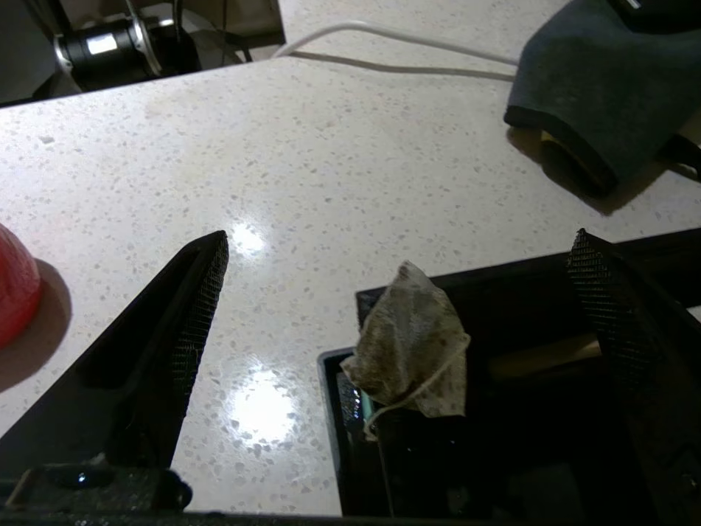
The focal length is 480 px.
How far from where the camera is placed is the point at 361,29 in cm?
36.5

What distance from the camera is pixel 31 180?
0.314 meters

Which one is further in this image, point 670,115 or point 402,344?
point 670,115

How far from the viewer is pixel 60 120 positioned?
13.36 inches

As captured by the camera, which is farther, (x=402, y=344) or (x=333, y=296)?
(x=333, y=296)

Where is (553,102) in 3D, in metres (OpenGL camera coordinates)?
(0.120, 0.095, -0.277)

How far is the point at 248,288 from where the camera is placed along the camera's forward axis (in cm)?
26.6

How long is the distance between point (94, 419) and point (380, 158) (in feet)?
0.853

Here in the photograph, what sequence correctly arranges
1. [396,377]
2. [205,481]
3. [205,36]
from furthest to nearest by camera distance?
[205,36] > [205,481] > [396,377]

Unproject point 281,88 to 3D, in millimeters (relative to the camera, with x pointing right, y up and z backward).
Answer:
(-51, 127, -344)

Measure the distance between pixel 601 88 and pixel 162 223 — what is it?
277 mm

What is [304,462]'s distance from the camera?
0.723ft

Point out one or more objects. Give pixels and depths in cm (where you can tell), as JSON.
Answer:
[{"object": "black compartment box", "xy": [519, 305]}, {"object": "tea bag", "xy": [409, 344], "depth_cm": 14.2}]

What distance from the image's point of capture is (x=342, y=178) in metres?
0.300

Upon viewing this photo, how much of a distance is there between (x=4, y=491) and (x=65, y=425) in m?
0.010

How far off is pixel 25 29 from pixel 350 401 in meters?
1.606

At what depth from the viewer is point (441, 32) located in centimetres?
37.0

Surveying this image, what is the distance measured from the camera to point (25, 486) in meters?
0.060
